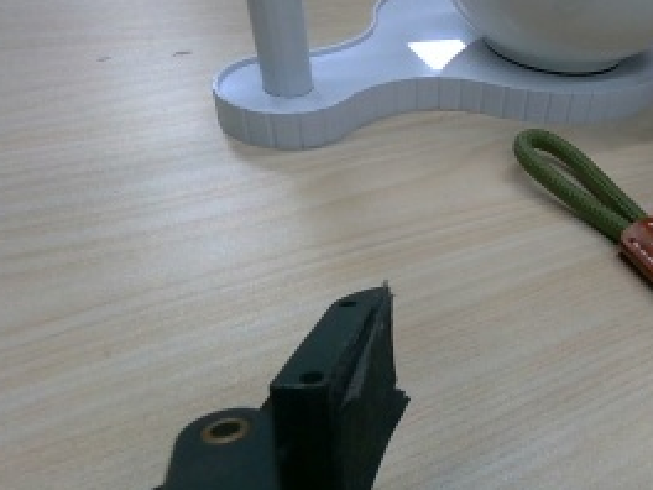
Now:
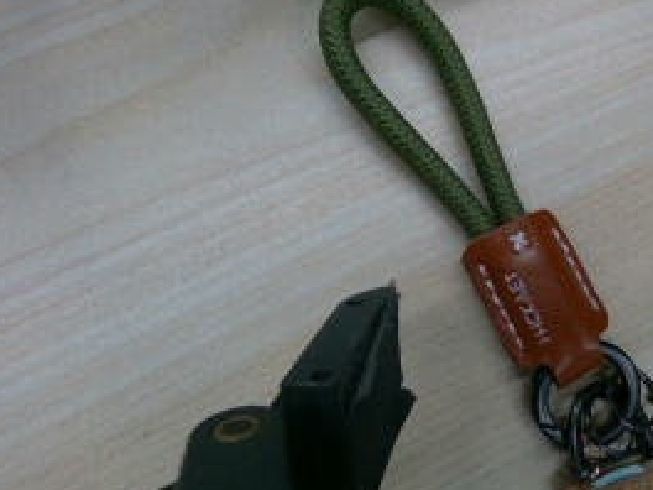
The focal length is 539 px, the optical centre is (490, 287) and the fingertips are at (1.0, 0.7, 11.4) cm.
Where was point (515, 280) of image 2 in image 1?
out of view
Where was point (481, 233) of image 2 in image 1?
[627, 228]
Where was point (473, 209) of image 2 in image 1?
[618, 220]
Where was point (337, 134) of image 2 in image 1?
[523, 200]
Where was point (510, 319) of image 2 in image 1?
out of view
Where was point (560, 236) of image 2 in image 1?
out of view
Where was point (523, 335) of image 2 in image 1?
out of view
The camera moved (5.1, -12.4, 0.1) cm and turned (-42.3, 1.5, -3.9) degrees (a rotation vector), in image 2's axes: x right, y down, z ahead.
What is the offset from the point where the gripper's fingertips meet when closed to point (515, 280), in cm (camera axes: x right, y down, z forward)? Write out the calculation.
In image 1: out of view, so can't triangulate
Depth by eye ≈ 12.2 cm
Right of the camera = (x - centre x) · depth / focal length = (515 - 490) · 12.2 / 539 = 0.6 cm
Down from the camera = (y - centre y) · depth / focal length = (280 - 287) · 12.2 / 539 = -0.2 cm
From the fingertips = (right, down, depth) - fingertips = (0.6, -0.2, 12.2) - (1.0, 0.7, 11.4) = (-0.4, -0.9, 0.8) cm
Between the fingers? maybe
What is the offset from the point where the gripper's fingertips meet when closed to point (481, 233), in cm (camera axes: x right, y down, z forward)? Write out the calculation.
In image 1: (627, 228)
Lens distortion: small
Corrected for the turn = (627, 228) rotated by (42.3, -1.5, 3.9) degrees = (698, -302)
Disparity in y = -302 - 233 = -535 px
Pixels from centre = -302 - 287 = -589 px
Depth = (focal length · move down - pixels from centre · move ahead) / disparity = (539 · (-12.4) - (-589) · 0.1) / (-535) = (-6683.6 - (-58.9)) / (-535) = -6624.7 / (-535) = 12.4 cm
Right of the camera = (x - centre x) · depth / focal length = (481 - 490) · 12.4 / 539 = -0.2 cm
Down from the camera = (y - centre y) · depth / focal length = (233 - 287) · 12.4 / 539 = -1.2 cm
From the fingertips = (right, down, depth) - fingertips = (-0.2, -1.2, 12.4) - (1.0, 0.7, 11.4) = (-1.2, -1.9, 1.0) cm
Between the fingers? no
